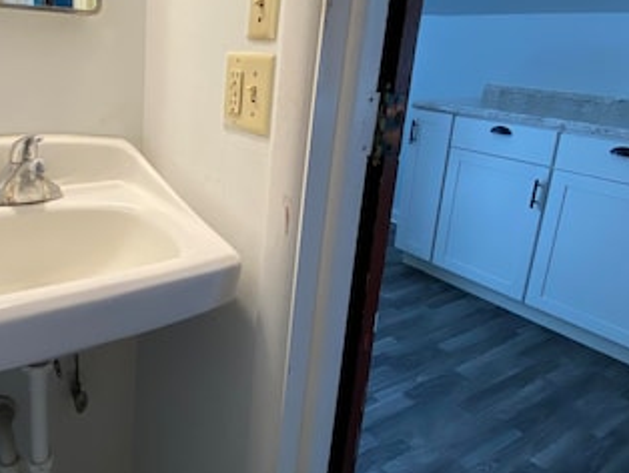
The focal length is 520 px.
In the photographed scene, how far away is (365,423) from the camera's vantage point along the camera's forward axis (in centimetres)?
178

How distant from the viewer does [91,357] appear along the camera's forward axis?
3.84 feet

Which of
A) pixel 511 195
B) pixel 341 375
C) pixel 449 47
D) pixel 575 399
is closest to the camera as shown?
pixel 341 375

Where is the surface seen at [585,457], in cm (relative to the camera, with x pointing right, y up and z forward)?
(74, -62, 185)

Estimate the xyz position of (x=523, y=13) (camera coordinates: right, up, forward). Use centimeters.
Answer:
(102, 115, 286)

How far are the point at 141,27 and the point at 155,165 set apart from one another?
0.97 ft

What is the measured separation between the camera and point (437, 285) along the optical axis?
2.83 m

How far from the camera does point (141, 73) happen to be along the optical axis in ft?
3.40

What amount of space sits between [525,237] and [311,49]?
6.74 feet

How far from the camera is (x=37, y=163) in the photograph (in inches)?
33.4

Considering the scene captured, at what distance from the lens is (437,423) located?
185cm

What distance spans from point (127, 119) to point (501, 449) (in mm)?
1455

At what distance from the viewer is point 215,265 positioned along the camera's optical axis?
74 centimetres

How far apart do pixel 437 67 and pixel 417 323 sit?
1668 mm

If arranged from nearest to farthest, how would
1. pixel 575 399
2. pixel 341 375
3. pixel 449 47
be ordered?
pixel 341 375
pixel 575 399
pixel 449 47

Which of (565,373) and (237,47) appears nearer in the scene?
(237,47)

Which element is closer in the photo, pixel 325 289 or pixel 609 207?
pixel 325 289

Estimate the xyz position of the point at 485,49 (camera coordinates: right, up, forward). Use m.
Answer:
(0.90, 1.05, 3.07)

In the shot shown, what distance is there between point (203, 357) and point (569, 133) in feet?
6.15

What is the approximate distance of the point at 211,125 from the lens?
0.86 metres

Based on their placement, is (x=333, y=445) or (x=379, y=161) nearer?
(x=379, y=161)

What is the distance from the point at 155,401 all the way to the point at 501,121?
6.28 feet

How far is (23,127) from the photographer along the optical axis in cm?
91
